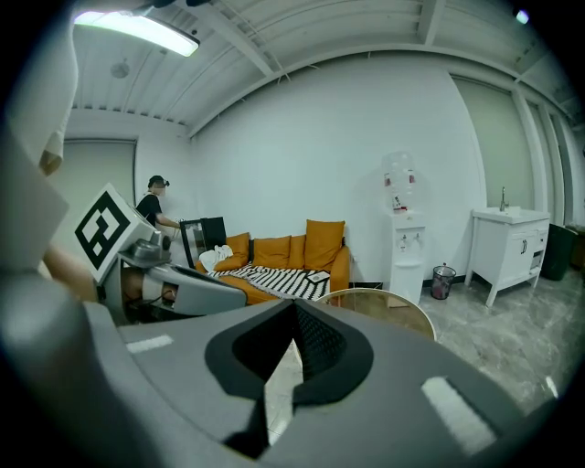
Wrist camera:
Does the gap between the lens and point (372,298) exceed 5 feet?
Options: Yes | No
No
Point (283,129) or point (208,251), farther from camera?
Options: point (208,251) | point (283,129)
point (208,251)
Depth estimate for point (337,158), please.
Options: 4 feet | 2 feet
4 feet
